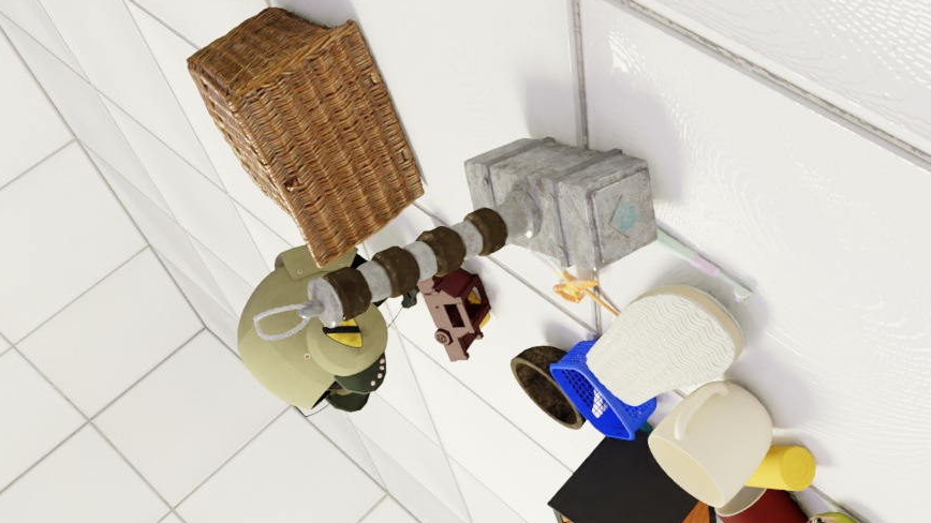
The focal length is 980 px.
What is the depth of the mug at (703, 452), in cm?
94.9
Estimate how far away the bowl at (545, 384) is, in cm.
123.1
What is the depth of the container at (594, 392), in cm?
113.5
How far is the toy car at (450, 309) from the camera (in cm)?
126.7
